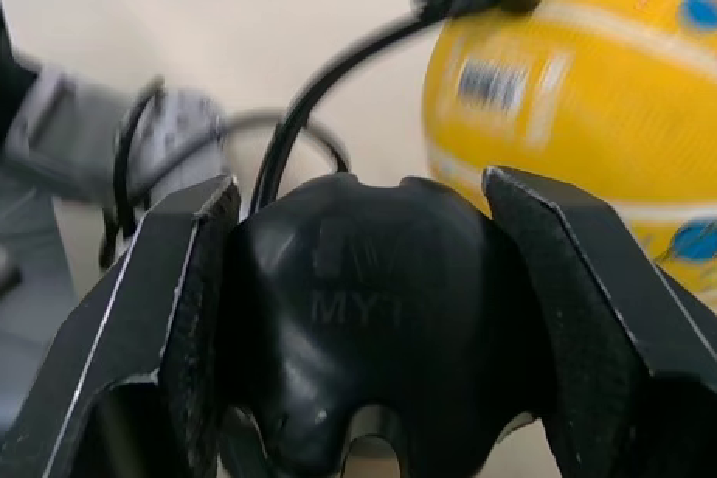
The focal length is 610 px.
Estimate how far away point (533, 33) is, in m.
0.215
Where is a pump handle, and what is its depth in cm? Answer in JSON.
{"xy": [379, 314], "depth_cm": 7.2}
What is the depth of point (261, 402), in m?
0.072
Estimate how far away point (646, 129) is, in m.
0.200
